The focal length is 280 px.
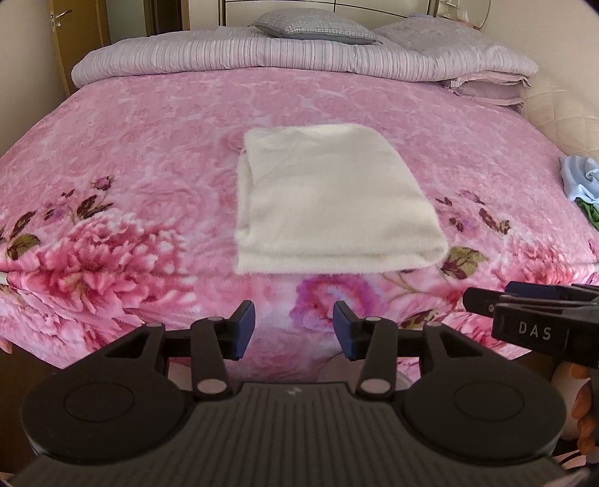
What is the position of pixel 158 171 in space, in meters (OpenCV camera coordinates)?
(-0.220, -0.110, 0.409)

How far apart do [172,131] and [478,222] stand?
596 mm

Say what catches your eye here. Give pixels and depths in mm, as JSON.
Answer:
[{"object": "pink floral bedspread", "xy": [131, 157], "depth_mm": 439}, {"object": "cream fluffy garment", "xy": [330, 202], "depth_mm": 279}, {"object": "striped lilac duvet", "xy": [261, 60], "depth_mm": 802}]

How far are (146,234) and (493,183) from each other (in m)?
0.61

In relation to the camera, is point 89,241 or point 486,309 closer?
point 486,309

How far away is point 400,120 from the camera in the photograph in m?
0.62

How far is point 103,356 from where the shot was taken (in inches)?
2.54

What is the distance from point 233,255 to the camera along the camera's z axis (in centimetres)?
30.4

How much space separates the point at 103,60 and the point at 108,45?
1.58m

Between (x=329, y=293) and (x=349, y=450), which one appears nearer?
(x=349, y=450)

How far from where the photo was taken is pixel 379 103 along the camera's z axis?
2.233 ft

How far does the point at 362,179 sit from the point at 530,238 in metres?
0.34

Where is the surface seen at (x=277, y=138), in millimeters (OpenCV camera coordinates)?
(-23, -144, 381)

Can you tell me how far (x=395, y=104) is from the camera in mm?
695

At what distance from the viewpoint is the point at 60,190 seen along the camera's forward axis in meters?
0.36

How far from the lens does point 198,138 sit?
19.31 inches

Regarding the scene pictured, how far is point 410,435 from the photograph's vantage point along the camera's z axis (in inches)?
1.70
